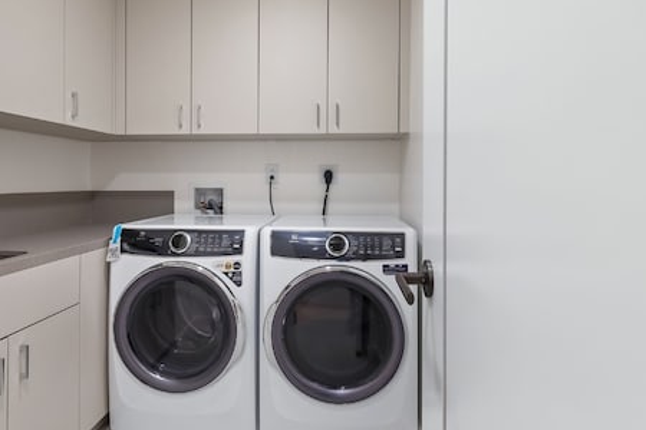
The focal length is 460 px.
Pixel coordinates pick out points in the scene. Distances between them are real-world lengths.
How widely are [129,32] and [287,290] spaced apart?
1671mm

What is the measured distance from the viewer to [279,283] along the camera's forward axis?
1.98 metres

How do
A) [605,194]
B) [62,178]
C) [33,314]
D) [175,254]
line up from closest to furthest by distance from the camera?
[605,194] → [33,314] → [175,254] → [62,178]

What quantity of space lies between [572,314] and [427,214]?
584 millimetres

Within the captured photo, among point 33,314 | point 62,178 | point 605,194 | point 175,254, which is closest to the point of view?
point 605,194

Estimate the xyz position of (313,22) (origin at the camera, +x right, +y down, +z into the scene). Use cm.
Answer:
(-5, -103, 237)

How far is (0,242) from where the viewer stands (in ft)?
6.38

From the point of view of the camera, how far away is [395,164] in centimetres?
272

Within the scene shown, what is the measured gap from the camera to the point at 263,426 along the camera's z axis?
6.71 feet

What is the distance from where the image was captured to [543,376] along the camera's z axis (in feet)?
1.26

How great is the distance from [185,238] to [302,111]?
3.05ft

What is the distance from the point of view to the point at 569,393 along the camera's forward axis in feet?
1.13

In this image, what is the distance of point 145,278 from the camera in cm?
197

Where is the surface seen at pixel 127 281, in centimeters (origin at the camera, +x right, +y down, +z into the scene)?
(-87, 29, 200)

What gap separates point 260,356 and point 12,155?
1506 millimetres

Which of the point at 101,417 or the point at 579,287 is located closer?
the point at 579,287

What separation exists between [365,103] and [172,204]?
4.27 feet

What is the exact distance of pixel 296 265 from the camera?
1.97m

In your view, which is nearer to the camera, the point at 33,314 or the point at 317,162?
the point at 33,314

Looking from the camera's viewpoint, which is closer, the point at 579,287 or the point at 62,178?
the point at 579,287

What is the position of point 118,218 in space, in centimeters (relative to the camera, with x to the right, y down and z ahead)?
(-126, 2, 276)

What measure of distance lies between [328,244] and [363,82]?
955 millimetres

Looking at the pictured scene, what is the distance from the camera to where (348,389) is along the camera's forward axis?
78.3 inches
